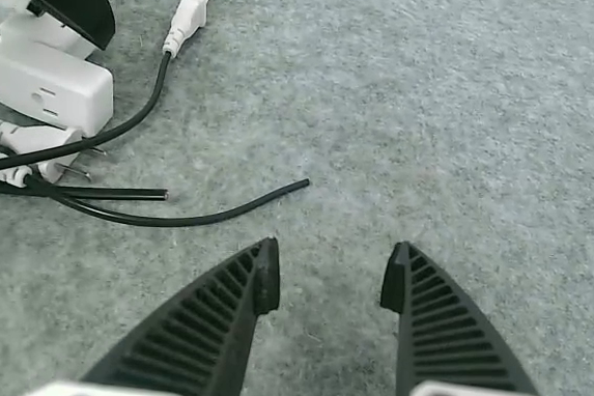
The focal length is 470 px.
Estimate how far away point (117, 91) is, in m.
0.23
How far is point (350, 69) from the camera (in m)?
0.27
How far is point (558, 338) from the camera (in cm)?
19.7
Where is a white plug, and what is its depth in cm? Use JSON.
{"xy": [191, 12], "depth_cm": 25.8}
